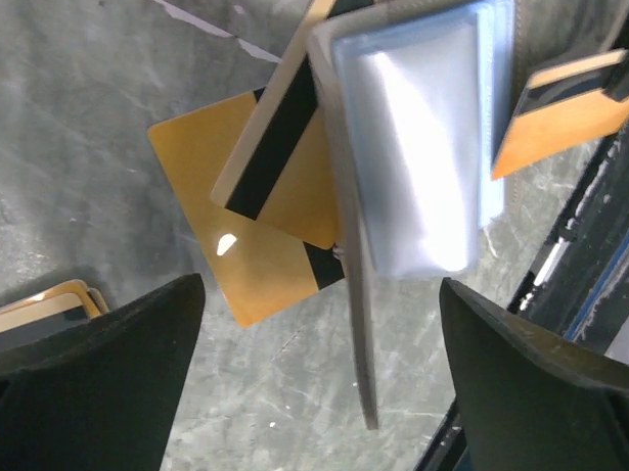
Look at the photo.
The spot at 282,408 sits 0.208 metres from the camera.
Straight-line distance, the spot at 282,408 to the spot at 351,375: 0.037 metres.
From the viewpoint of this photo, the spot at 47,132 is 0.127 metres away.
